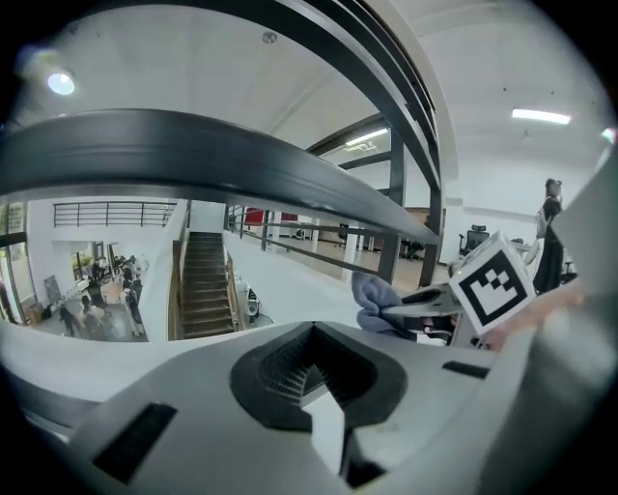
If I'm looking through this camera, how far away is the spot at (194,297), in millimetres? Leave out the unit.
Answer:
3079
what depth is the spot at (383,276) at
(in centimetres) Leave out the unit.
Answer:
56.0
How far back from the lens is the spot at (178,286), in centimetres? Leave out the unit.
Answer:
284.3
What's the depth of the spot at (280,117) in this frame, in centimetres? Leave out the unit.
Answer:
321.0
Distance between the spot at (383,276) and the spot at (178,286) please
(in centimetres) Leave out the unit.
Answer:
439.5
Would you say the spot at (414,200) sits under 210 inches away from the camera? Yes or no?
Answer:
Yes
